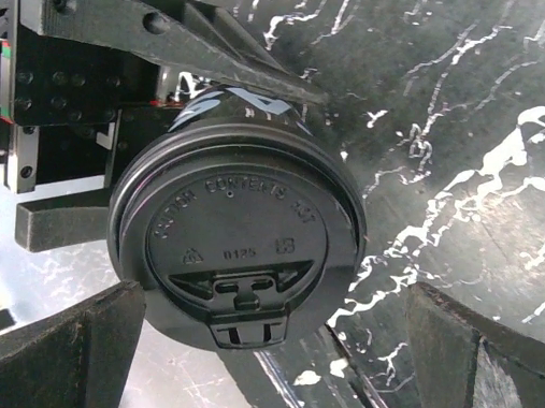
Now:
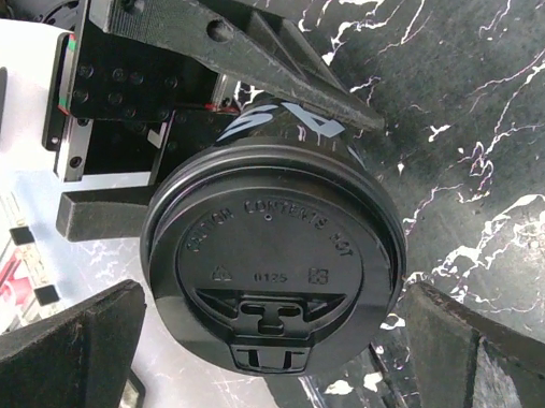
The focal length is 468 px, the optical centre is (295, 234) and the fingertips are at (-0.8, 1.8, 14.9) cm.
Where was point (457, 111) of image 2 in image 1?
[392, 95]
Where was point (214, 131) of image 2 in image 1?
[162, 126]
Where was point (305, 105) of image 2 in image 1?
[250, 88]
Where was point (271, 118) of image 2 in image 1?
[219, 103]
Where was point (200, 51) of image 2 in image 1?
[139, 45]
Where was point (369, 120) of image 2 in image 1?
[313, 96]
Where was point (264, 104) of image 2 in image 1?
[211, 91]
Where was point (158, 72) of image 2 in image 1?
[99, 72]
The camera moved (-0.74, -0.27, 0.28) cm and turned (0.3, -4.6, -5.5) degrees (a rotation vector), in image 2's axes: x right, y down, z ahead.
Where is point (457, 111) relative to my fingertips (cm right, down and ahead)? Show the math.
In image 1: (392, 95)
Lens distortion: small, but the point shifts too little to triangulate reliably
Estimated depth ≈ 29.0 cm
Right of the camera = (x - centre x) * depth / focal length = (457 - 295) * 29.0 / 468 = 10.0 cm
Down from the camera = (y - centre y) * depth / focal length = (111 - 234) * 29.0 / 468 = -7.6 cm
Offset = (right, down, depth) - fingertips = (10.0, -7.6, 29.0) - (-0.8, 1.8, 14.9) = (10.8, -9.4, 14.1) cm
Between the fingers? no
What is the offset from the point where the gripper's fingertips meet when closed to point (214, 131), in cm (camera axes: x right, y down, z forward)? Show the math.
In image 1: (162, 126)
Lens distortion: too large to triangulate
Estimated depth ≈ 24.6 cm
Right of the camera = (x - centre x) * depth / focal length = (214 - 295) * 24.6 / 468 = -4.3 cm
Down from the camera = (y - centre y) * depth / focal length = (131 - 234) * 24.6 / 468 = -5.4 cm
Offset = (right, down, depth) - fingertips = (-4.3, -5.4, 24.6) - (-0.8, 1.8, 14.9) = (-3.5, -7.2, 9.7) cm
Between the fingers? no
